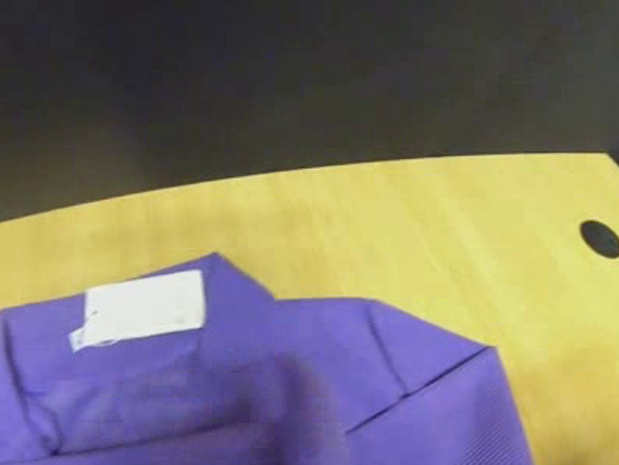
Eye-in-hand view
point column 197, row 434 compared to point column 420, row 191, nearer: point column 197, row 434
farther object (point column 136, row 267 | point column 460, row 426): point column 136, row 267
point column 250, row 331 observed depth (mm): 356
point column 429, row 127 camera depth (mm): 483
